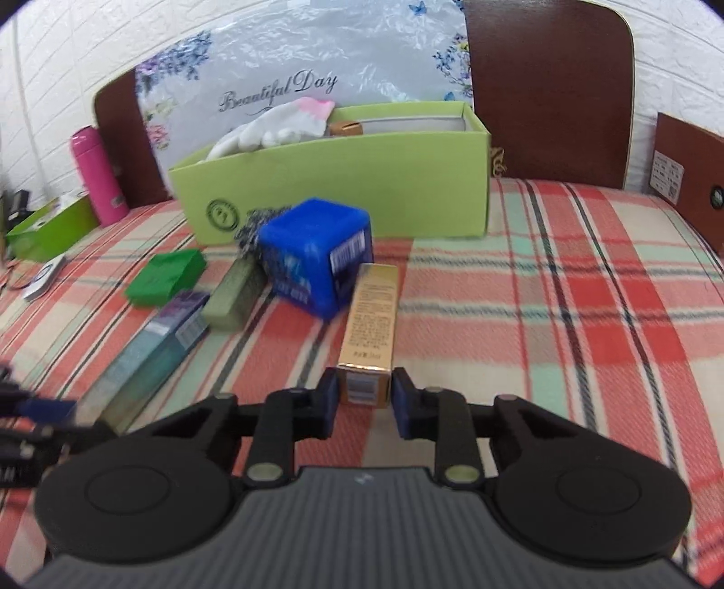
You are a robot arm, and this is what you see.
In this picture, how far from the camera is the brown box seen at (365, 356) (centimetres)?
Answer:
It's roughly 13.1 centimetres from the lens.
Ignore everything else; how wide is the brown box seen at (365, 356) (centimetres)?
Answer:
My estimate is 2.0 centimetres.
